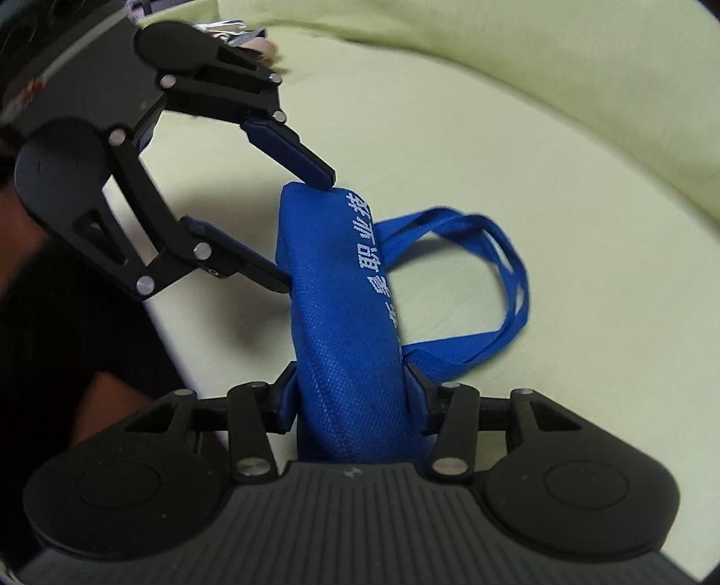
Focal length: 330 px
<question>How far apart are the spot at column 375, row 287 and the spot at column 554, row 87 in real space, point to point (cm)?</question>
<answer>Around 45.3 cm</answer>
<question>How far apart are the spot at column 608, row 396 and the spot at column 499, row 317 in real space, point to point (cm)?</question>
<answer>Around 9.5 cm</answer>
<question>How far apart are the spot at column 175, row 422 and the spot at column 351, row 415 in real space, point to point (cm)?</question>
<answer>Around 5.8 cm</answer>
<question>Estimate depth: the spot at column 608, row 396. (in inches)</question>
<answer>Around 6.4 in</answer>
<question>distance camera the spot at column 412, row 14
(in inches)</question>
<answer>Around 17.5 in</answer>
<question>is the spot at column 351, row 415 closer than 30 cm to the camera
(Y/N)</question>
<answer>Y</answer>
